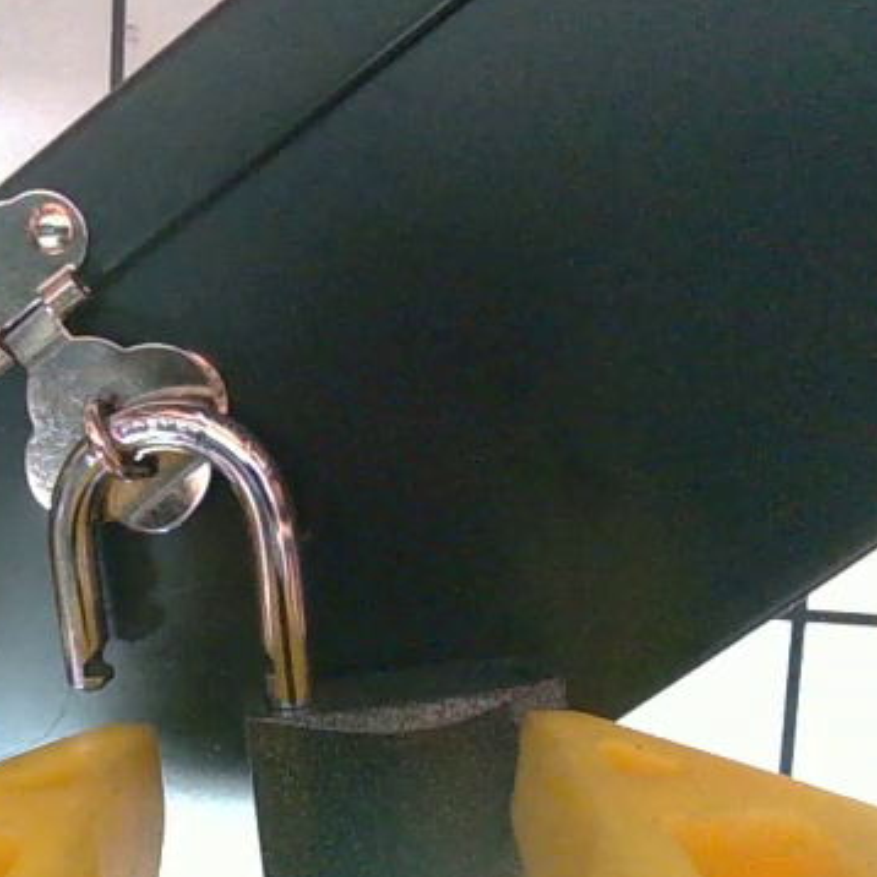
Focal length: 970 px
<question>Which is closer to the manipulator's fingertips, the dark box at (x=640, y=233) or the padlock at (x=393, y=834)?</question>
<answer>the padlock</answer>
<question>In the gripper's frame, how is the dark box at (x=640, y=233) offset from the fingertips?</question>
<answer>right: 3.0 cm, up: 4.5 cm, forward: 2.7 cm</answer>
